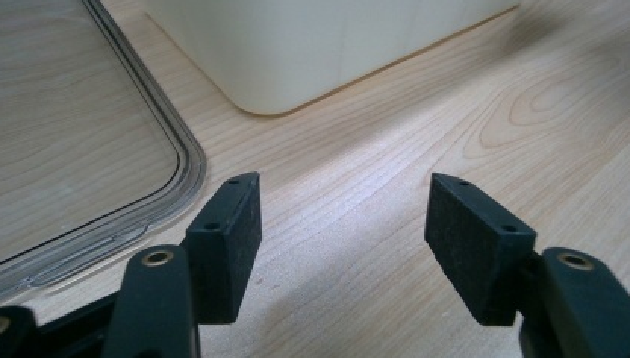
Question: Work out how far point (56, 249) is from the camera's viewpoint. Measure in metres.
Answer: Roughly 0.129 m.

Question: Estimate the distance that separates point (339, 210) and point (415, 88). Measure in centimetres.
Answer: Roughly 10.5 cm.

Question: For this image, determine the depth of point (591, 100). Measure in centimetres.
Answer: Roughly 20.3 cm.

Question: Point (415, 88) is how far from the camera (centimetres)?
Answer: Roughly 20.6 cm.

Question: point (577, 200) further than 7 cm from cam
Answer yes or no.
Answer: Yes.

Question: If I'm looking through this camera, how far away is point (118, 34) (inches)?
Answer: Roughly 9.1 in.

